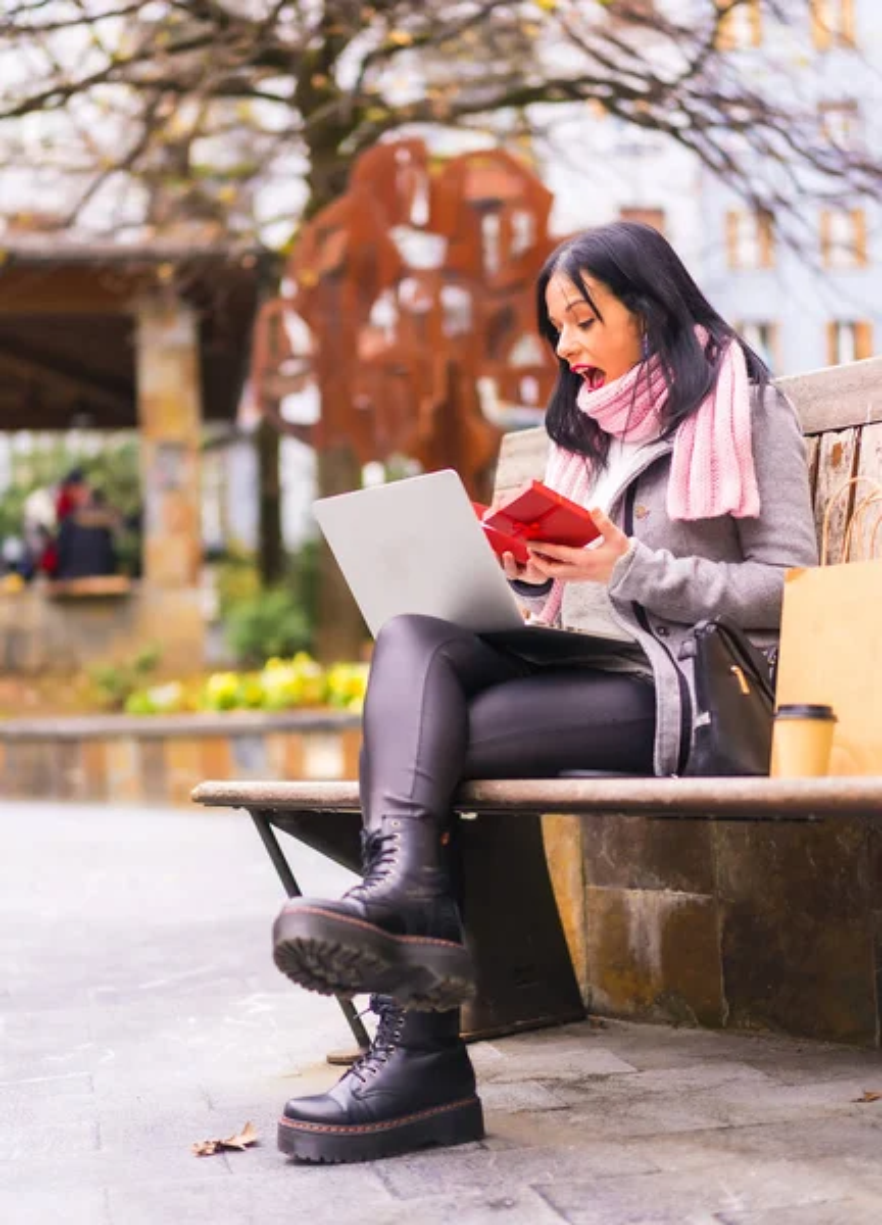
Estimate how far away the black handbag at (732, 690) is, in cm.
268.6
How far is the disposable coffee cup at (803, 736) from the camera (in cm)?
244.5
